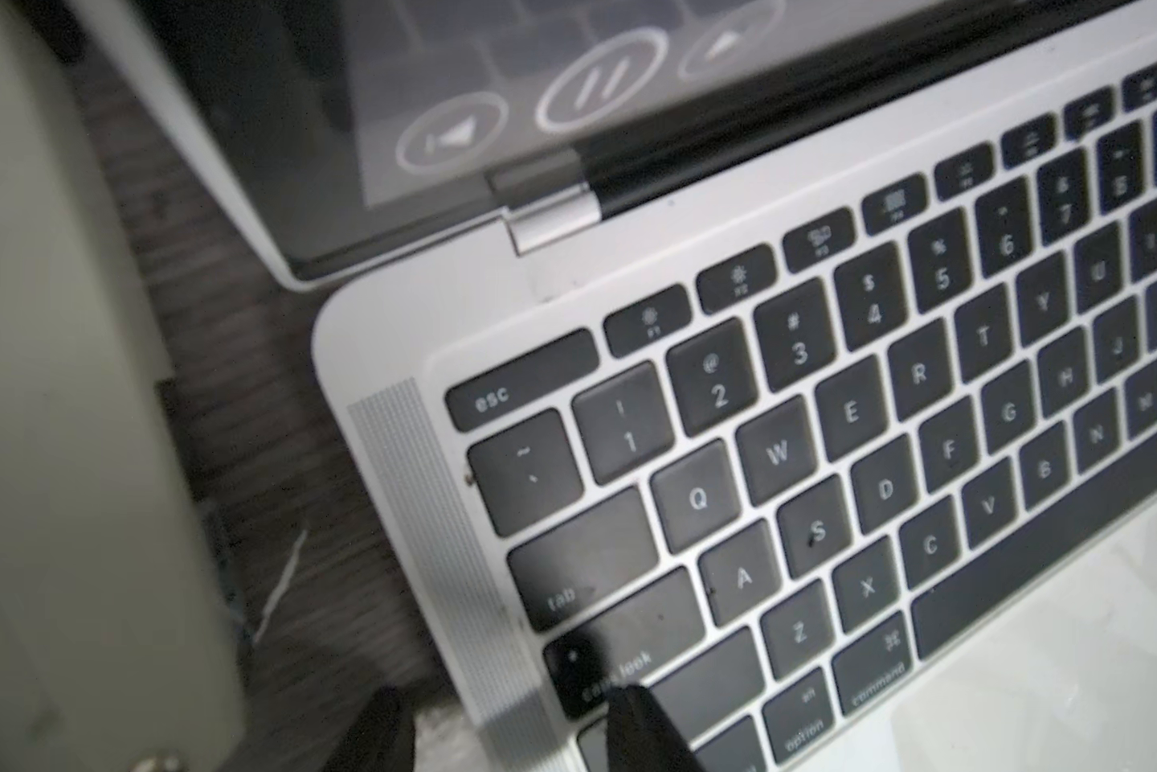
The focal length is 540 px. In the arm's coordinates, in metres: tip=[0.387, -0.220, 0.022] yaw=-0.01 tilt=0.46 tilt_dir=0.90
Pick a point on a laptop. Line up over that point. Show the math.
Laptop: pixel (789, 363)
Where the gripper would land: (502, 719)
Error right in the picture ~ 0.057 m
Error up in the picture ~ 0.058 m
Picture right, in the arm's axes = (cos(yaw), sin(yaw)) = (cos(-0.01), sin(-0.01)) = (1.000, -0.010)
Picture up, in the arm's axes = (-sin(yaw), cos(yaw)) = (0.010, 1.000)
Move = error right * picture right + error up * picture up = 0.057 * (1.000, -0.010) + 0.058 * (0.010, 1.000) = (0.058, 0.057) m
Goal = tip + move = (0.387, -0.220) + (0.058, 0.057) = (0.445, -0.163) m
Length of the move = sqrt(0.058**2 + 0.057**2) = 0.081 m
Lined up before the move (within 0.02 m)? 0.081 >= 0.02, so no
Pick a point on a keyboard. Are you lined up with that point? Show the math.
Keyboard: pixel (1003, 367)
Where the gripper would land: (502, 719)
Error right in the picture ~ 0.118 m
Error up in the picture ~ 0.056 m
Picture right, in the arm's axes = (cos(yaw), sin(yaw)) = (cos(-0.01), sin(-0.01)) = (1.000, -0.010)
Picture up, in the arm's axes = (-sin(yaw), cos(yaw)) = (0.010, 1.000)
Move = error right * picture right + error up * picture up = 0.118 * (1.000, -0.010) + 0.056 * (0.010, 1.000) = (0.119, 0.055) m
Goal = tip + move = (0.387, -0.220) + (0.119, 0.055) = (0.506, -0.165) m
Length of the move = sqrt(0.119**2 + 0.055**2) = 0.131 m
Lined up (within 0.02 m)? 0.131 >= 0.02, so no
